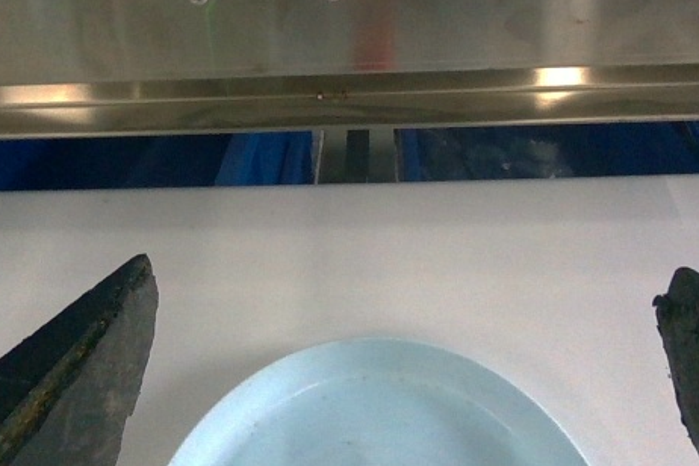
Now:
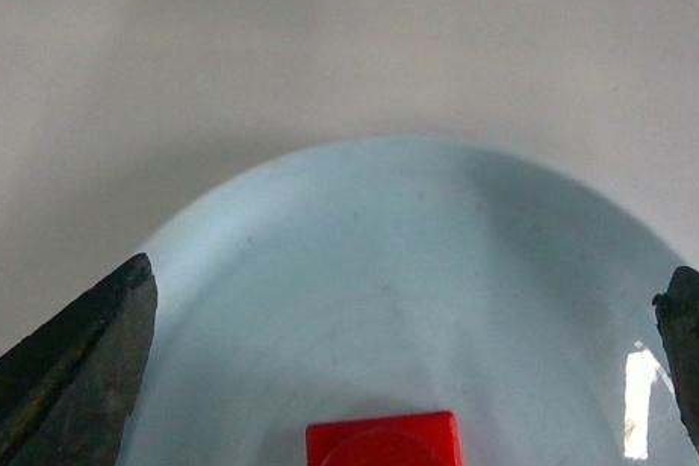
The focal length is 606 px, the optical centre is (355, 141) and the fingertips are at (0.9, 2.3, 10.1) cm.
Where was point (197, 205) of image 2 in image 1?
[220, 402]
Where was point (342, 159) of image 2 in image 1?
[311, 359]
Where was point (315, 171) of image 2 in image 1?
[294, 370]
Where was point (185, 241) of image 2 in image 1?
[212, 431]
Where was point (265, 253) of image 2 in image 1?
[267, 432]
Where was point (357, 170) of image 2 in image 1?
[322, 365]
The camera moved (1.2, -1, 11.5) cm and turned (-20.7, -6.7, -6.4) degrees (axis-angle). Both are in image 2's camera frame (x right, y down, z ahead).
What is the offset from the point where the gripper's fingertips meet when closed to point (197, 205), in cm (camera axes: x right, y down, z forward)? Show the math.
In image 1: (220, 402)
Lens distortion: small
Without the rotation = (220, 402) rotated by (20.7, 6.7, 6.4) degrees = (287, 155)
Shift in x = 287 - 197 = 90 px
Pixels from centre = 287 - 355 = -68 px
Depth = (focal length · move right - pixels from centre · move ahead) / shift = (606 · 1.2 - (-68) · 11.5) / 90 = (727.2 - (-782)) / 90 = 1509.2 / 90 = 16.8 cm
Right of the camera = (x - centre x) · depth / focal length = (197 - 355) · 16.8 / 606 = -4.4 cm
Down from the camera = (y - centre y) · depth / focal length = (205 - 141) · 16.8 / 606 = 1.8 cm
From the fingertips = (right, down, depth) - fingertips = (-4.4, 1.8, 16.8) - (0.9, 2.3, 10.1) = (-5.3, -0.5, 6.7) cm
Between the fingers? no
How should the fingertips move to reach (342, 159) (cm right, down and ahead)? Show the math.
In image 1: (311, 359)
Lens distortion: small
Without the rotation = (311, 359) rotated by (20.7, 6.7, 6.4) degrees = (372, 129)
Shift in x = 372 - 342 = 30 px
Pixels from centre = 372 - 355 = 17 px
Depth = (focal length · move right - pixels from centre · move ahead) / shift = (606 · 1.2 - 17 · 11.5) / 30 = (727.2 - 195.5) / 30 = 531.7 / 30 = 17.7 cm
Right of the camera = (x - centre x) · depth / focal length = (342 - 355) · 17.7 / 606 = -0.4 cm
Down from the camera = (y - centre y) · depth / focal length = (159 - 141) · 17.7 / 606 = 0.5 cm
From the fingertips = (right, down, depth) - fingertips = (-0.4, 0.5, 17.7) - (0.9, 2.3, 10.1) = (-1.3, -1.8, 7.6) cm
Between the fingers? no
